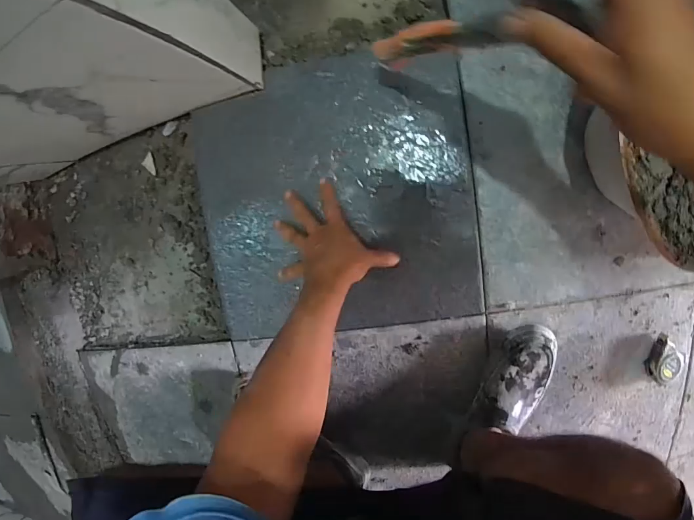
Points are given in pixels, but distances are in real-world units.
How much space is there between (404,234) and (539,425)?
0.398m

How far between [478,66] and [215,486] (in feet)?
1.901

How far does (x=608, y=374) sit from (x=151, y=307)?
0.822m

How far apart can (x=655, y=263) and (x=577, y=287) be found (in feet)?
0.487

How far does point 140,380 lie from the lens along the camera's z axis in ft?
2.263

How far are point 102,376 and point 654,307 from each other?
1.046 metres

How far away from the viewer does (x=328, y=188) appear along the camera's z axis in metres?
0.538

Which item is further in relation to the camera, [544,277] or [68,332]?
[68,332]

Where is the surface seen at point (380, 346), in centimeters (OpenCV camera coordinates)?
(4.9, 12.9, 59.8)

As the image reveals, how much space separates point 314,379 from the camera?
364 millimetres

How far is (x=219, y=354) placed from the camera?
0.641 meters

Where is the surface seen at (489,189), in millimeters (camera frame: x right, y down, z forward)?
(196, -100, 532)

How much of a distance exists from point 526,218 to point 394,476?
1.616 feet

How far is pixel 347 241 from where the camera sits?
0.480 meters

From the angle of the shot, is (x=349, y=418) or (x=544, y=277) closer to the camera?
(x=544, y=277)

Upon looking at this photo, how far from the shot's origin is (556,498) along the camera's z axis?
214 mm

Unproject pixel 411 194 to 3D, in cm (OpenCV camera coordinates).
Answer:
(8.7, -9.1, 54.8)

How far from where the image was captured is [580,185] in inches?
19.81

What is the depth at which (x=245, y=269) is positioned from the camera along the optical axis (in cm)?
60.1

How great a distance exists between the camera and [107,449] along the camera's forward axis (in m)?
0.722
